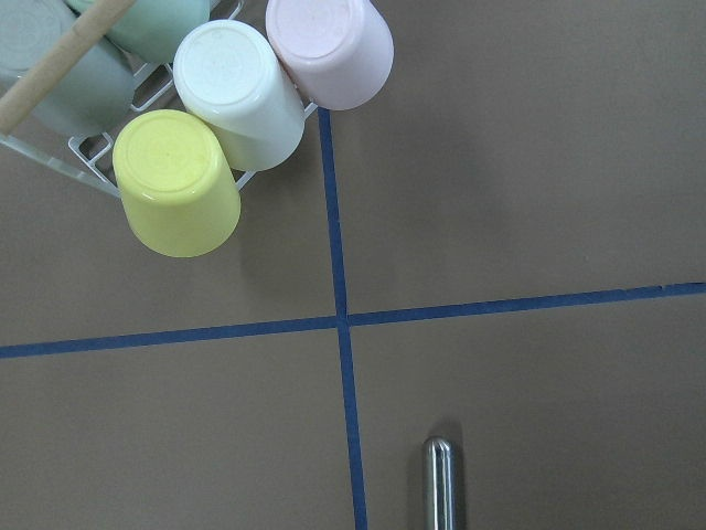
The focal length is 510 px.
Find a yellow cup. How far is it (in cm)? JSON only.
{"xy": [180, 193], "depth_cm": 27.9}
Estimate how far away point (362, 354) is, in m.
0.42
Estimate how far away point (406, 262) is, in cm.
42.6
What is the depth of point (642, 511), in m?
0.41
